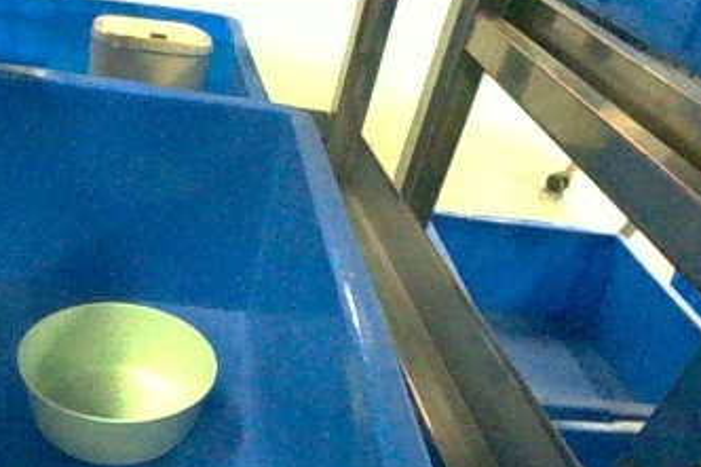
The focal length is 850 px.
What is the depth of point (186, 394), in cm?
54.5
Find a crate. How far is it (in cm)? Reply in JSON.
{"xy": [398, 465], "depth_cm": 28.7}
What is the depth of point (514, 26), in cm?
89.4
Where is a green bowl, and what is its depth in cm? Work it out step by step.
Pixel: (117, 379)
Endpoints: (24, 384), (214, 384)
Apparent size = 214 - 24 = 190 px
True size ≈ 11.5 cm
Depth = focal length × true size / apparent size = 850 × 11.5 / 190 = 51.4 cm
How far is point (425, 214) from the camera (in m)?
1.082
